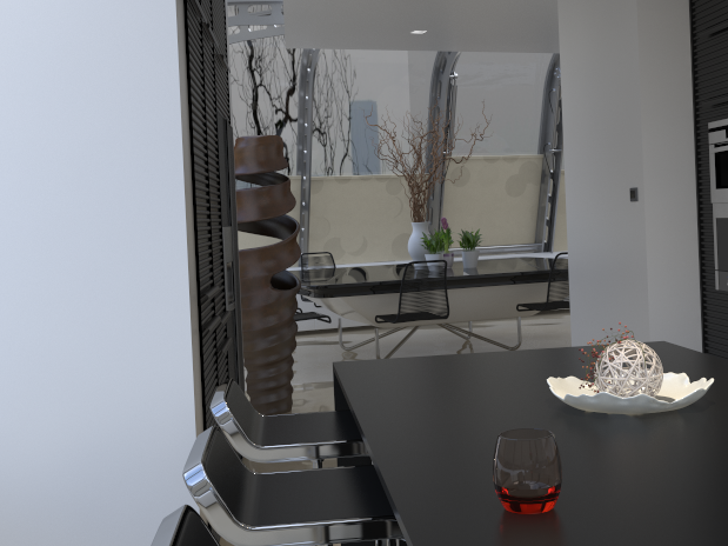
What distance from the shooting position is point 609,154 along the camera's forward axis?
563cm

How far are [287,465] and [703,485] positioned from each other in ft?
13.5

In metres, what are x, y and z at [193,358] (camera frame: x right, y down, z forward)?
(-0.56, 0.28, 3.50)

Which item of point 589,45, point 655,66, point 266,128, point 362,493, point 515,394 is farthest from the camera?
point 266,128

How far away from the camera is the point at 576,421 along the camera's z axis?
202 cm

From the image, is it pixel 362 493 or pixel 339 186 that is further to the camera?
pixel 339 186

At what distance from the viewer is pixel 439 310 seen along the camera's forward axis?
8.84 metres

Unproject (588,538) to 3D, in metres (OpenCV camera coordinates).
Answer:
(0.28, 0.33, 1.32)

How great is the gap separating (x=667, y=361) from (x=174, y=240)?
1.62m

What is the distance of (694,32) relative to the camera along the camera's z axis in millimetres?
5046

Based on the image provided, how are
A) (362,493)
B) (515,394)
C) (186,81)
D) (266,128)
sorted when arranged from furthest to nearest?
(266,128), (186,81), (515,394), (362,493)

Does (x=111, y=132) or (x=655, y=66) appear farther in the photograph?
(x=655, y=66)

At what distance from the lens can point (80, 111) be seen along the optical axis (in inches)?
134

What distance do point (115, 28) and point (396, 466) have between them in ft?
7.08

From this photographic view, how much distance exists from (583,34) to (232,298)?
256 centimetres

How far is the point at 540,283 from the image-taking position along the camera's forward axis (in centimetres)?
891

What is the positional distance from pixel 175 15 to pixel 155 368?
3.77ft

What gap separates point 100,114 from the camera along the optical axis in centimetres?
340

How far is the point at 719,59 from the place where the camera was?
15.8ft

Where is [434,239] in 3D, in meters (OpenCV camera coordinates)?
(0.62, -0.30, 9.14)

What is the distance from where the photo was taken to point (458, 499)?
1.53 m

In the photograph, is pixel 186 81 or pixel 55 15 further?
pixel 186 81

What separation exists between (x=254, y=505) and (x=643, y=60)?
377 centimetres
